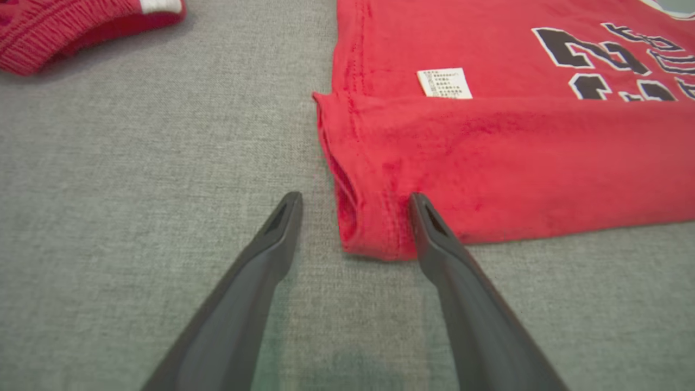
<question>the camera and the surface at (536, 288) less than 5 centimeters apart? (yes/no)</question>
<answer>No</answer>
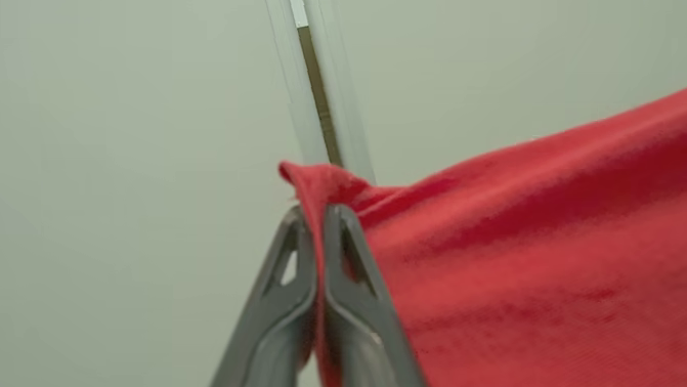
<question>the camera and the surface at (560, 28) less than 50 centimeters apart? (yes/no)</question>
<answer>No</answer>
